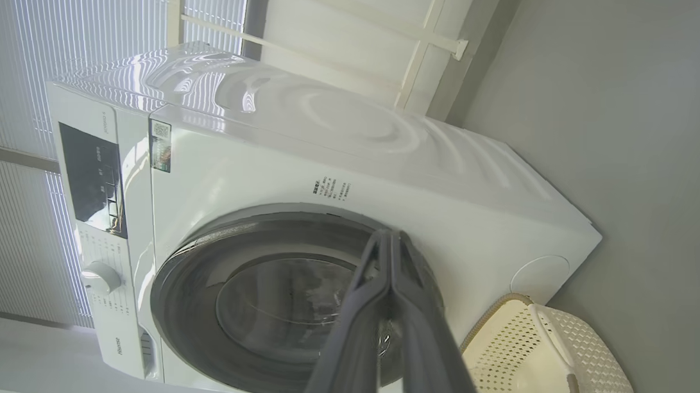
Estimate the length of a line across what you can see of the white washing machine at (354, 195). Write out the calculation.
Physical size ≈ 91.1 cm
Edge pixels: (80, 261), (517, 156)
Size in pixels = sqrt((517 - 80)^2 + (261 - 156)^2) = 449 px
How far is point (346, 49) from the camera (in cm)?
122.5
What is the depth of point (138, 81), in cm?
42.9
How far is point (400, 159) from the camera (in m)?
0.533
